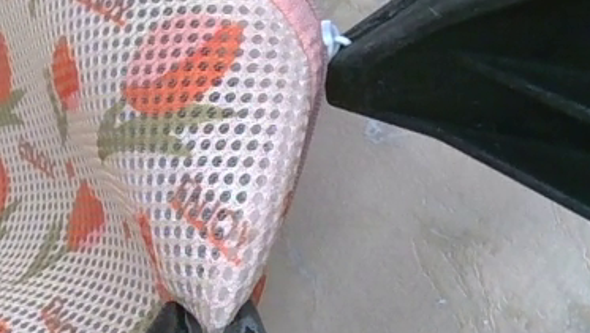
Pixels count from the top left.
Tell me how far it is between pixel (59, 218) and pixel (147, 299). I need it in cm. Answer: 5.4cm
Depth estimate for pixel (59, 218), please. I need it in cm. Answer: 19.6cm
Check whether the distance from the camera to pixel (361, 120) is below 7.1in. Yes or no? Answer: no
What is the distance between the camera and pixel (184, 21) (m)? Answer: 0.142m
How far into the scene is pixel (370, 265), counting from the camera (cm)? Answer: 29.3cm
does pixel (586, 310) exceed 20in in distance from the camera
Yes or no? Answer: no
